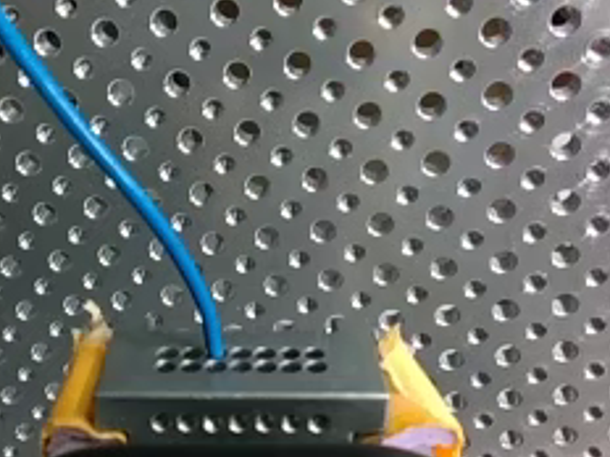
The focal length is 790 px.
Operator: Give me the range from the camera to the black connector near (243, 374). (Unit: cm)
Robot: 11.1 centimetres
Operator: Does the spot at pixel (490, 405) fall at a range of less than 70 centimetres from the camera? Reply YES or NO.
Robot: YES
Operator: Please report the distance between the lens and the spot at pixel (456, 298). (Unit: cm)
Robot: 29.4 centimetres
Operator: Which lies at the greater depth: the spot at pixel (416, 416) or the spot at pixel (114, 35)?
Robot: the spot at pixel (114, 35)
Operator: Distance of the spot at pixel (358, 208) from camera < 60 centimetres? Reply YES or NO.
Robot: YES
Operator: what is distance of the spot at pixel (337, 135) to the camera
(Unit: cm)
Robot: 26.8 centimetres
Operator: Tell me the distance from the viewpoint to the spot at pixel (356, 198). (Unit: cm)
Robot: 28.1 centimetres
